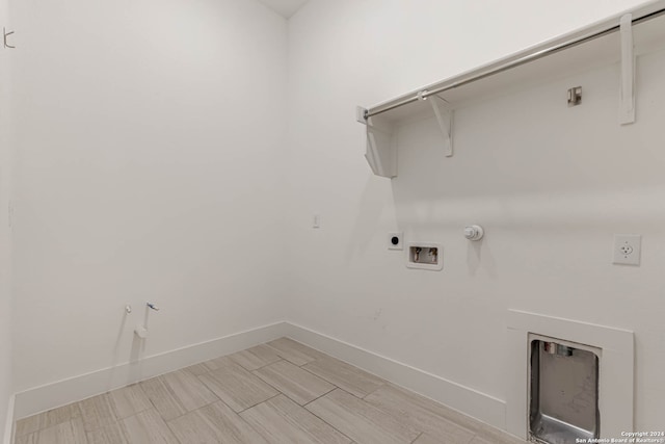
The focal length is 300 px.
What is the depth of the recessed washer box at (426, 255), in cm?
182.7
